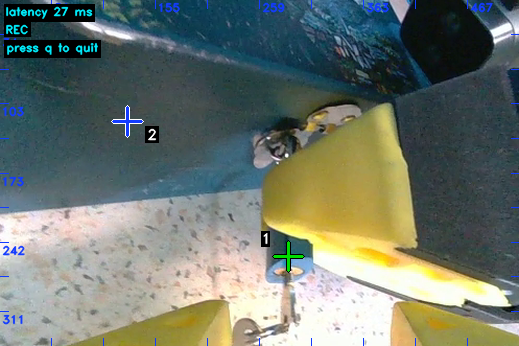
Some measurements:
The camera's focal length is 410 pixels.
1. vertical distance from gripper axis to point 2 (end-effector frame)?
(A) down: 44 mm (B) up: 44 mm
(B) up: 44 mm
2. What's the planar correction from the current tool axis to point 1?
left: 6 mm, up: 2 mm
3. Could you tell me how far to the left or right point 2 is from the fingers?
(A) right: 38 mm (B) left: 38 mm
(B) left: 38 mm
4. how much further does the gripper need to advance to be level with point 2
11 mm
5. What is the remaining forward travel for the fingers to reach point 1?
21 mm
